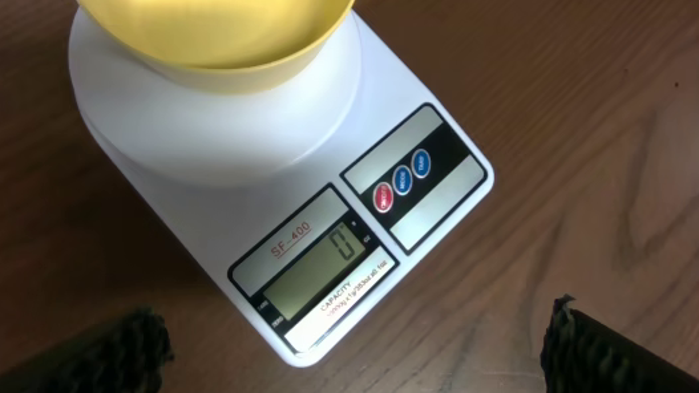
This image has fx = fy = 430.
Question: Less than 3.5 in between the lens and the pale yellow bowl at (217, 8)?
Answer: no

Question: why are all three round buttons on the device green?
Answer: they aren't green, one is red and the other two are blue.

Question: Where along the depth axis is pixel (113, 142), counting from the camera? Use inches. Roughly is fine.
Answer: 8 in

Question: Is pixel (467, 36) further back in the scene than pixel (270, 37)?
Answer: yes

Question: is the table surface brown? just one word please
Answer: yes

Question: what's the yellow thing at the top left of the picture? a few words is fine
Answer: a yellow bowl

